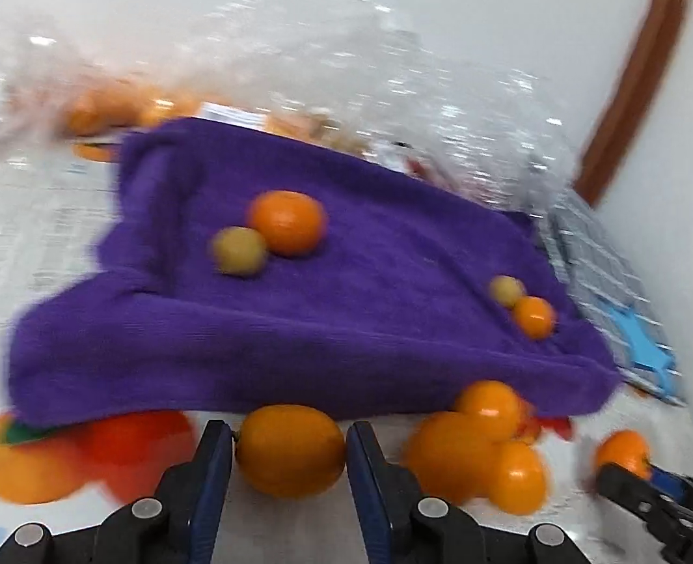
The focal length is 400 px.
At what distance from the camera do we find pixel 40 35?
0.619 ft

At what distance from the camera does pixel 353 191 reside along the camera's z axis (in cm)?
32.6

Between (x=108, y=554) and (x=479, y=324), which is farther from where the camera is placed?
(x=479, y=324)

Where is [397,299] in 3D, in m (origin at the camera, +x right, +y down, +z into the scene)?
(0.031, 0.011, 0.244)

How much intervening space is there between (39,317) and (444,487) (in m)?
0.16

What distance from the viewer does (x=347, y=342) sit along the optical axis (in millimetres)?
148

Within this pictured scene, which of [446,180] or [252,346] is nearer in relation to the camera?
[252,346]

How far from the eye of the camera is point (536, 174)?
0.41 metres

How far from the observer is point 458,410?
0.17m

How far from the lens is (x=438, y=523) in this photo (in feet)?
0.23

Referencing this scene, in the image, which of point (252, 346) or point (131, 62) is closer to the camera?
point (252, 346)

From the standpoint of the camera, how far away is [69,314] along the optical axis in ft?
0.35

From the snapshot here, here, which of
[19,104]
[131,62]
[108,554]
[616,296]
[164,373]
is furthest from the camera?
[616,296]

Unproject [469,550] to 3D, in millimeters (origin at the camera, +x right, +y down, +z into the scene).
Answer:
(26, 51, 63)

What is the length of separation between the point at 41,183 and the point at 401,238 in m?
0.27

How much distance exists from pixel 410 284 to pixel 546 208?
0.26 metres

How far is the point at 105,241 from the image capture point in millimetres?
146

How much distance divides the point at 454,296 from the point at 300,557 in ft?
0.68

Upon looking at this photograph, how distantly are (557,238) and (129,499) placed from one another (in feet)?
1.52

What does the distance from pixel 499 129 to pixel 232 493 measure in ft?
1.41

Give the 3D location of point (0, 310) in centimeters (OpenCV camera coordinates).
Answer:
(-14.7, 0.8, 12.4)

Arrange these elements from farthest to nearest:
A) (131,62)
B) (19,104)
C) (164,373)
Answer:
(131,62) → (19,104) → (164,373)

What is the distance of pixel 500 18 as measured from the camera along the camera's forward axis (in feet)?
1.45
